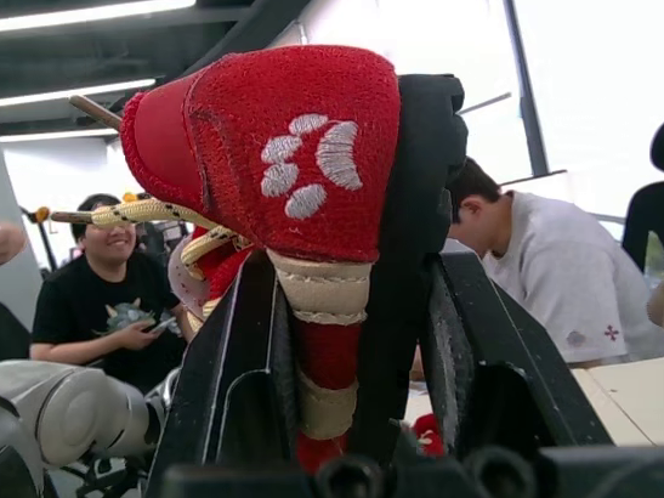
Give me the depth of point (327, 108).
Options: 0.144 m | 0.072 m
0.072 m

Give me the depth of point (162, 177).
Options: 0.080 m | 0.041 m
0.080 m

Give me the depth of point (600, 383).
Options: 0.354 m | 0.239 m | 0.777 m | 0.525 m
0.777 m

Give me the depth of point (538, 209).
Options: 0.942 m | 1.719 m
0.942 m

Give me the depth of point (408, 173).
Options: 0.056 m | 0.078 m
0.078 m

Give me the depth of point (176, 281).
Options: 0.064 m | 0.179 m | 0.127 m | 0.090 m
0.127 m

